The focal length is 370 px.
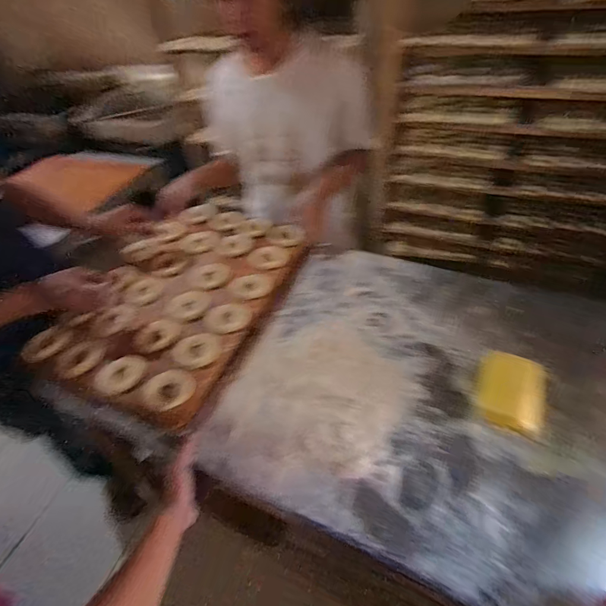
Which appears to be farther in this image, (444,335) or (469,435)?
(444,335)

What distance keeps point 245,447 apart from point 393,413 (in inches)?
10.51

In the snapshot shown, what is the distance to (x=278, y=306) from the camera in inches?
33.09

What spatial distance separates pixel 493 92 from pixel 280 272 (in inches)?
46.34

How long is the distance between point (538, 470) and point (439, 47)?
56.94 inches

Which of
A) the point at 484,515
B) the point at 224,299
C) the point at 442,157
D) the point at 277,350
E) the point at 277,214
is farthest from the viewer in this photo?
the point at 442,157

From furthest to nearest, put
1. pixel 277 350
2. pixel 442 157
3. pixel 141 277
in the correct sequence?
pixel 442 157 > pixel 141 277 > pixel 277 350

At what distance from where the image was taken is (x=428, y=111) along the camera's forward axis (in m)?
1.527

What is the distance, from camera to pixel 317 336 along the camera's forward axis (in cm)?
78.2

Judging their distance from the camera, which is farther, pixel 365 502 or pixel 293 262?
pixel 293 262

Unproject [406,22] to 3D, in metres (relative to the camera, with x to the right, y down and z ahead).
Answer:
(0.369, -1.003, 1.314)

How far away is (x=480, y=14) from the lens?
1.243 meters

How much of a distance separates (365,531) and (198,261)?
2.291 feet

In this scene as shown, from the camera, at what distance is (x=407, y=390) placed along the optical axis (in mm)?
676

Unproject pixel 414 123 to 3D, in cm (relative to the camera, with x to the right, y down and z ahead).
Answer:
(47.7, -76.6, 156.4)

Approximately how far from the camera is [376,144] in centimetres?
153.8

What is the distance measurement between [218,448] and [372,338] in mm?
369

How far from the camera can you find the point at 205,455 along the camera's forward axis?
620 mm

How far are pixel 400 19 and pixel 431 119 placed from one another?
0.392 m

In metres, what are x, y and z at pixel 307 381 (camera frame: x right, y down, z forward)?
(0.009, 0.151, 0.711)

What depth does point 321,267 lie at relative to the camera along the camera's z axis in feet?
3.018

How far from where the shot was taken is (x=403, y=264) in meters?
0.972
